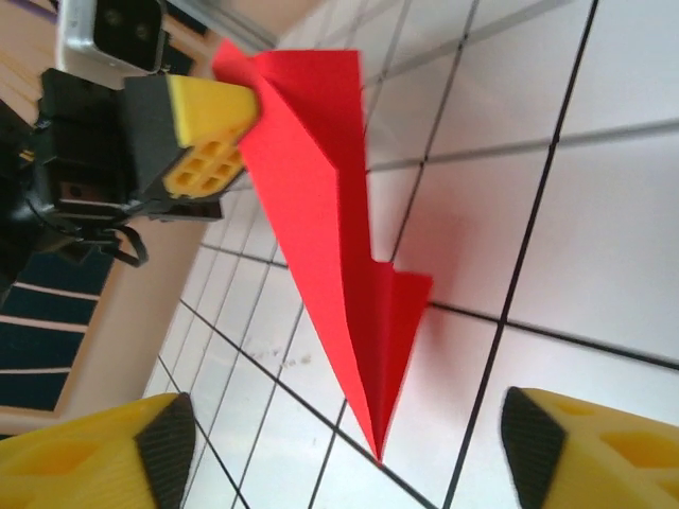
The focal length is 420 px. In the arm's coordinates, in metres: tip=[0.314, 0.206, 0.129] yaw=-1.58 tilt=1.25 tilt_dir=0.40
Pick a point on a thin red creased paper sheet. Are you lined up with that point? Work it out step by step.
Thin red creased paper sheet: at (302, 153)
Going straight down, the gripper lands at: (600, 463)
Gap right in the image: about -0.037 m
Gap up in the image: about 0.121 m
Image right, in the arm's axes = (cos(yaw), sin(yaw)) = (cos(-1.58), sin(-1.58)) = (-0.009, -1.000)
Image up, in the arm's axes = (-sin(yaw), cos(yaw)) = (1.000, -0.009)
Move = gap right * image right + gap up * image up = -0.037 * (-0.009, -1.000) + 0.121 * (1.000, -0.009) = (0.121, 0.036) m
New position = tip + move = (0.314, 0.206) + (0.121, 0.036) = (0.435, 0.242) m
Distance to move = sqrt(0.121^2 + 0.036^2) = 0.126 m
Lined up (within 0.02 m)? 0.126 >= 0.02, so no
